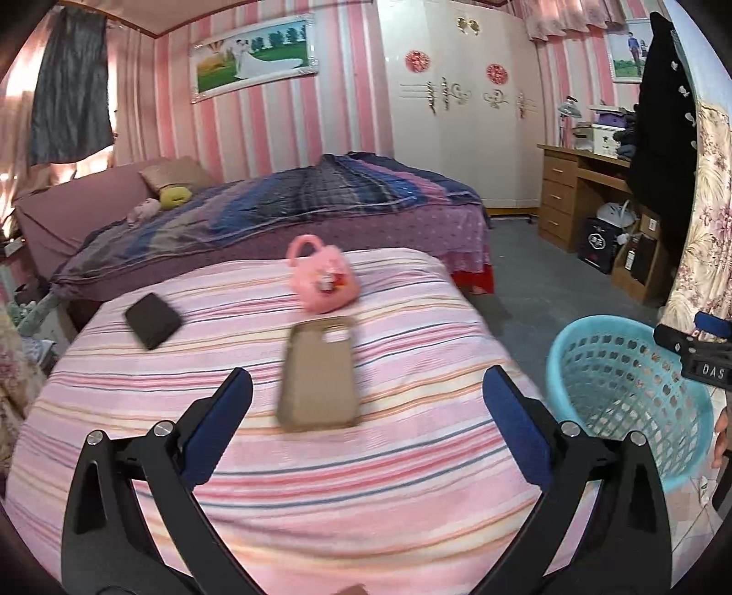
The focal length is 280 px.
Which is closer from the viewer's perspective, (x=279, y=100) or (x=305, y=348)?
(x=305, y=348)

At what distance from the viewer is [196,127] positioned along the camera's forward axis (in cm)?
217.1

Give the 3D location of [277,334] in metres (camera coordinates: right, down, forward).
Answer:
(-0.108, 0.053, 0.333)

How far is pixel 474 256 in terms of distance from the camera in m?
0.96

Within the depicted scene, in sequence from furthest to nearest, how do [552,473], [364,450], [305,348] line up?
[305,348] → [364,450] → [552,473]

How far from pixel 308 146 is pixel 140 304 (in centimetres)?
256.3

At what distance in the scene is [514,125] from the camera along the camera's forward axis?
2.00m

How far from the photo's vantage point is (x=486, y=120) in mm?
1979

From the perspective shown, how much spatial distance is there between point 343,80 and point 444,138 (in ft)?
3.90

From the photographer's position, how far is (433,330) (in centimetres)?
30.3

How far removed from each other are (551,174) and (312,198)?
1783 mm

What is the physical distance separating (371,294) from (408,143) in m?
2.06

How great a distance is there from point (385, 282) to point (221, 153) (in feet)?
9.31

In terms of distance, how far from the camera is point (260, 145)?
94.84 inches

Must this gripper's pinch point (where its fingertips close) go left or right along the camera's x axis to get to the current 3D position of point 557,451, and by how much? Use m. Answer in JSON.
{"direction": "right", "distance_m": 0.053}

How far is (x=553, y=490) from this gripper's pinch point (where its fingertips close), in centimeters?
10.0

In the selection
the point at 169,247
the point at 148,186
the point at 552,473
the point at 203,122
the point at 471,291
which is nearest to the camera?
the point at 552,473

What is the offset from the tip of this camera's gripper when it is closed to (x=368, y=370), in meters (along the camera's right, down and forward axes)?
(0.003, 0.042, 0.138)

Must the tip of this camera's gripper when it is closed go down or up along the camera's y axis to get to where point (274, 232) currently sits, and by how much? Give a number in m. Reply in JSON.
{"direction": "up", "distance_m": 0.227}

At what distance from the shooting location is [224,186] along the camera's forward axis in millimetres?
2058

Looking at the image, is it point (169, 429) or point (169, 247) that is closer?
point (169, 429)

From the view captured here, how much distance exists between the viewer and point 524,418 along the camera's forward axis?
2.83 inches

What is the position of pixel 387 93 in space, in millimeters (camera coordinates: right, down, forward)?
(172, -1548, 1821)

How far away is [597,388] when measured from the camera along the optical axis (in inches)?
11.75

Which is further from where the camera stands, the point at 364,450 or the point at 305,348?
the point at 305,348

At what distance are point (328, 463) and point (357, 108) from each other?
2.91 m

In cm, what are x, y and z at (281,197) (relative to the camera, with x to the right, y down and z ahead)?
(-32.4, -36.0, 101.2)
